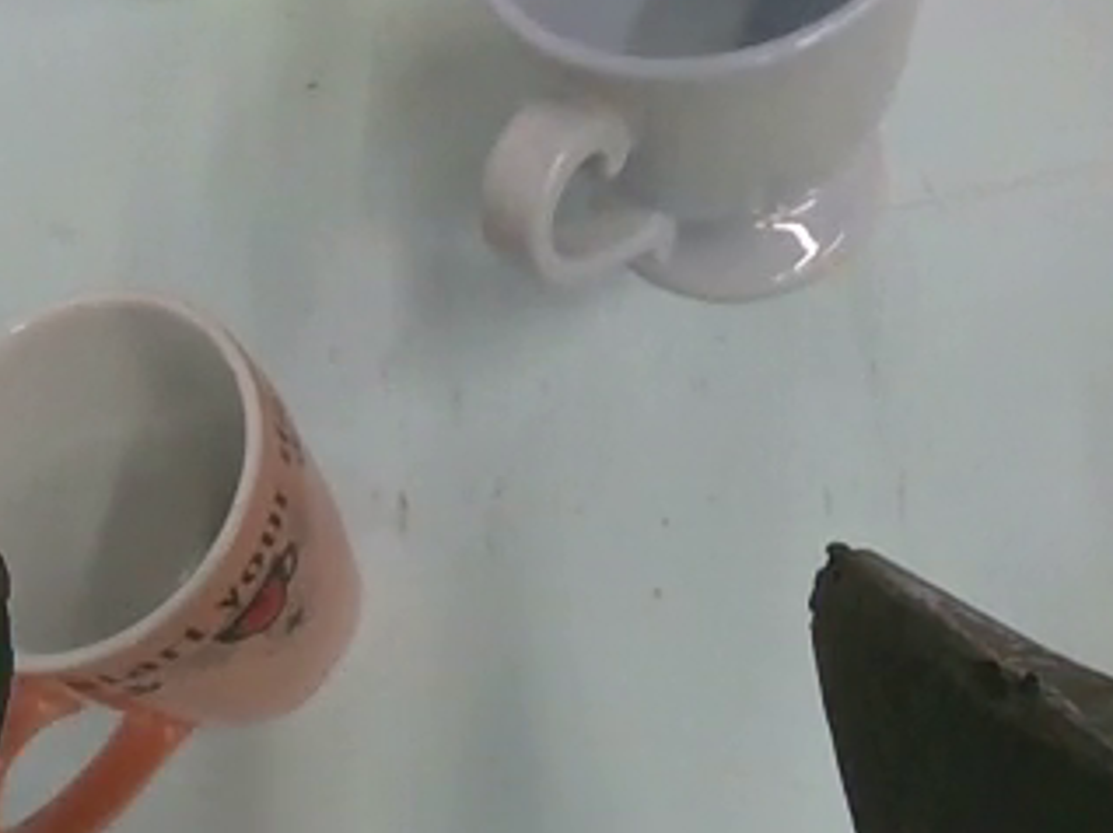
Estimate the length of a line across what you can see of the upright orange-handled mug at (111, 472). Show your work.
Physical size ≈ 8.7 cm
Opposite edges: (73, 307), (175, 747)
Size in the image = sqrt((175 - 73)^2 + (747 - 307)^2) = 452 px
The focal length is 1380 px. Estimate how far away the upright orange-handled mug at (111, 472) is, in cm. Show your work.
Depth = focal length * physical size / size in the image = 1380 * 8.7 / 452 = 26.6 cm
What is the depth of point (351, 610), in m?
0.288
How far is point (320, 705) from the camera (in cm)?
28.9
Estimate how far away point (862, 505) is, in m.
0.275
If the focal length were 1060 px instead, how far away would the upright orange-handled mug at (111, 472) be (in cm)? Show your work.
Depth = focal length * physical size / size in the image = 1060 * 8.7 / 452 = 20.4 cm
